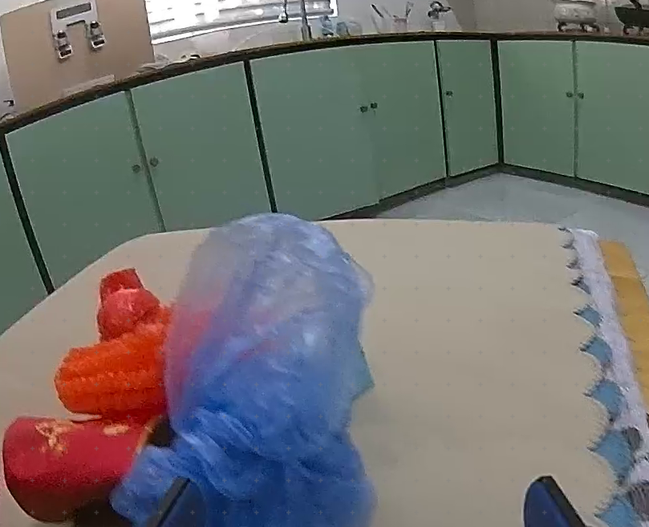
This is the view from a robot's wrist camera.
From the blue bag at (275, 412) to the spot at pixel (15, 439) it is 13 cm.
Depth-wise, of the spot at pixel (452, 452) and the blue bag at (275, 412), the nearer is the blue bag at (275, 412).
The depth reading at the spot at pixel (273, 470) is 13 cm.
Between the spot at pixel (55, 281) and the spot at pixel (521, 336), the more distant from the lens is the spot at pixel (55, 281).
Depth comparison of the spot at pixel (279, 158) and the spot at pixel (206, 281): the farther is the spot at pixel (279, 158).
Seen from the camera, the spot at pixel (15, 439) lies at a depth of 17 cm.
